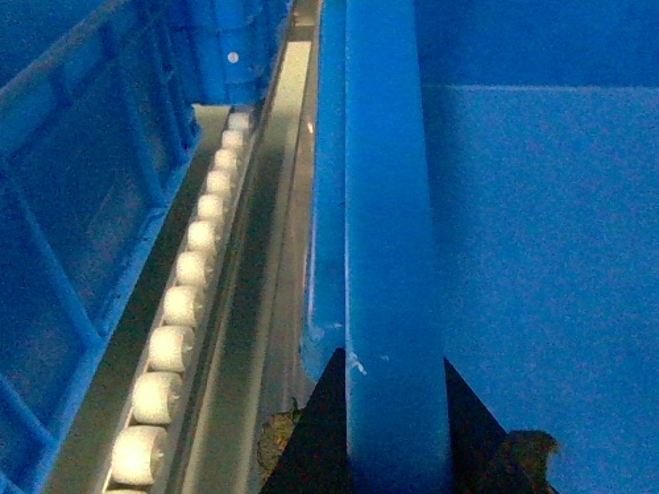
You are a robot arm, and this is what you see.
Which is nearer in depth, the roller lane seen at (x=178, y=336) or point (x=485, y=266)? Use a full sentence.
From the camera's viewpoint, the closer of the roller lane seen at (x=178, y=336) and point (x=485, y=266) is point (x=485, y=266).
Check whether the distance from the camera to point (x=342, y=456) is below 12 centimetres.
yep
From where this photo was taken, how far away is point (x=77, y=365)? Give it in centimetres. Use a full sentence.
The z-distance from the camera to point (x=77, y=365) is 31.5 centimetres.
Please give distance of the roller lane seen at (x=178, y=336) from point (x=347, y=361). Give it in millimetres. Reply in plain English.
Straight-line distance, the roller lane seen at (x=178, y=336) to point (x=347, y=361): 298 millimetres.
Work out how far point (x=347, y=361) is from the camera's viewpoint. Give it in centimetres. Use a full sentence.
Point (x=347, y=361) sits 7.9 centimetres from the camera.
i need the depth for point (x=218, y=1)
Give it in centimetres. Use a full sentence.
Point (x=218, y=1) has a depth from the camera of 49.3 centimetres.
